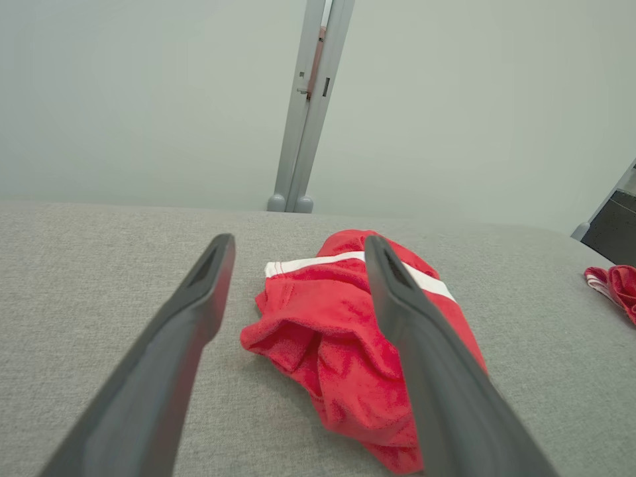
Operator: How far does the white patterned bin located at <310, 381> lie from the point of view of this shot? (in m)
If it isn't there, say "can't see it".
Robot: can't see it
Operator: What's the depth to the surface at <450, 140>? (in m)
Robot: 0.757 meters.
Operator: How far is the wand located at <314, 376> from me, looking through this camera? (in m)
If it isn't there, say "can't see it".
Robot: can't see it
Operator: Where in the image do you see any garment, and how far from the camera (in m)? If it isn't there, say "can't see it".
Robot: <330, 331>, 0.184 meters
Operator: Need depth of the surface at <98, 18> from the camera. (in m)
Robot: 0.451 meters.
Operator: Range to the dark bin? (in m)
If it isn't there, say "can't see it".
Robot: 1.078 meters.
